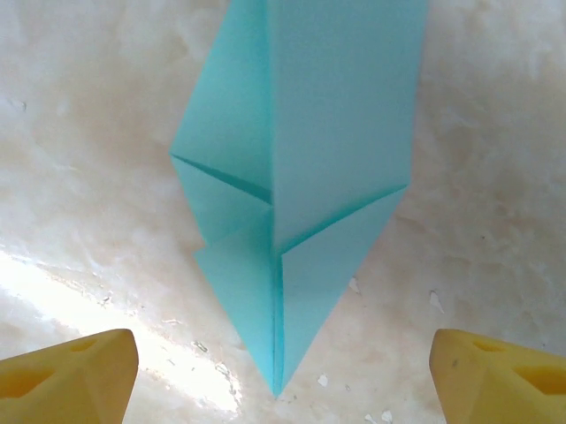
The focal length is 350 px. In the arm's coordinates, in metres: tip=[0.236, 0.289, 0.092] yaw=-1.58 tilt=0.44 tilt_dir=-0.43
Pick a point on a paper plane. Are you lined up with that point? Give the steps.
Paper plane: pixel (305, 159)
Going straight down, the gripper lands at: (255, 284)
Gap right in the picture ~ 0.026 m
Gap up in the picture ~ 0.059 m
Picture right, in the arm's axes = (cos(yaw), sin(yaw)) = (cos(-1.58), sin(-1.58)) = (-0.009, -1.000)
Picture up, in the arm's axes = (-sin(yaw), cos(yaw)) = (1.000, -0.009)
Move = gap right * picture right + gap up * picture up = 0.026 * (-0.009, -1.000) + 0.059 * (1.000, -0.009) = (0.059, -0.027) m
New position = tip + move = (0.236, 0.289) + (0.059, -0.027) = (0.295, 0.262) m
Length of the move = sqrt(0.059**2 + (-0.027)**2) = 0.065 m
Lined up (within 0.02 m)? 0.065 >= 0.02, so no
